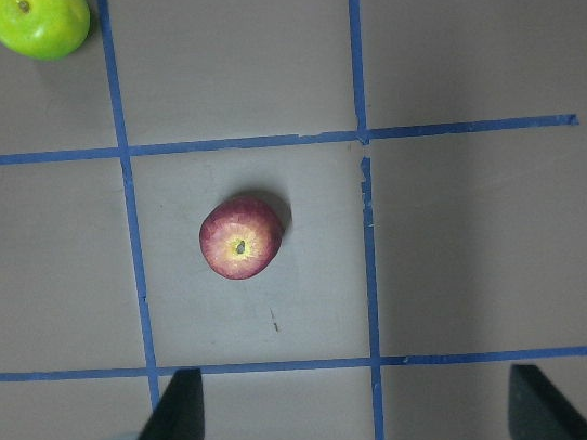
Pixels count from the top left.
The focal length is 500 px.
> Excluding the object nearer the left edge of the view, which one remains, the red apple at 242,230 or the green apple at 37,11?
the red apple
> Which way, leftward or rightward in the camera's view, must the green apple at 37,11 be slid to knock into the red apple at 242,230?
rightward
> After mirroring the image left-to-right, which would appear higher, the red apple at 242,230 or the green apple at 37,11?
the green apple
